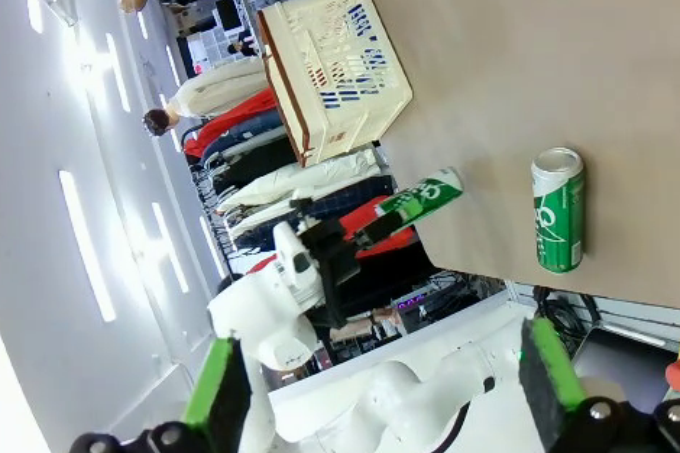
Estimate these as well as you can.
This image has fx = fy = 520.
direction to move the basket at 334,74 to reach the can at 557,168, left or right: right
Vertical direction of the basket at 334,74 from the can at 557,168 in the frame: up
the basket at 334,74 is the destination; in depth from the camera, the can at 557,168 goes farther
